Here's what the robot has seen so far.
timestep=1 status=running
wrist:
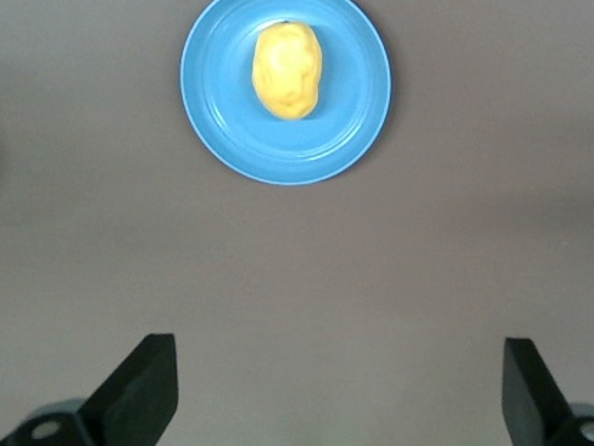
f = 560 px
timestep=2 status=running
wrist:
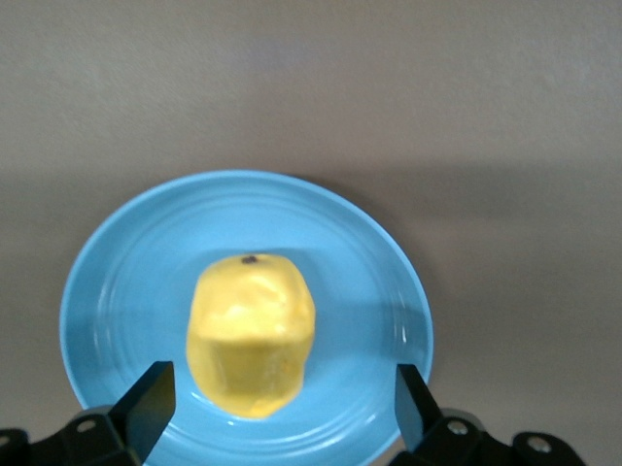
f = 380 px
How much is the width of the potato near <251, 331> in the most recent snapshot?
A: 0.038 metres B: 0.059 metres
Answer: B: 0.059 metres
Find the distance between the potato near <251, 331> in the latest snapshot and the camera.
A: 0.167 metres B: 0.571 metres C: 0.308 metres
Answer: A: 0.167 metres
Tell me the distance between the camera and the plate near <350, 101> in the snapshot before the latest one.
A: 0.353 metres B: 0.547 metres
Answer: B: 0.547 metres
